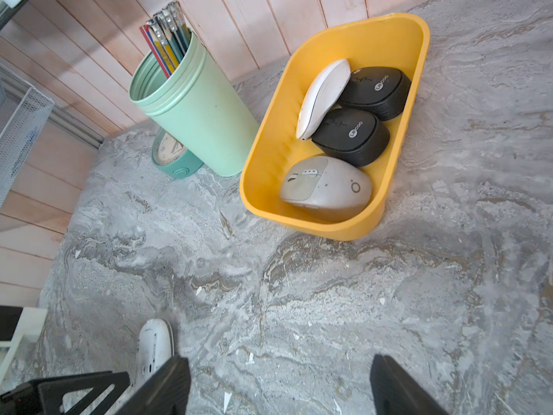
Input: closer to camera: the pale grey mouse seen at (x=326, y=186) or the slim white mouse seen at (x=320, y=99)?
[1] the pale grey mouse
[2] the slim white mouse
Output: 1
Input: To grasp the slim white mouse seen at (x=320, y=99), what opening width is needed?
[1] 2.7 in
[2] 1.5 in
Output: 2
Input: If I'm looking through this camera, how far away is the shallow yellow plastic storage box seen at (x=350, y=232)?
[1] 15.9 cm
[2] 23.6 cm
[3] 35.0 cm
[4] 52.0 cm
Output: 2
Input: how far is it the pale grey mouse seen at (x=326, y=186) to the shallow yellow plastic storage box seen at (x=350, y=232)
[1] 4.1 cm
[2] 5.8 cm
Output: 2
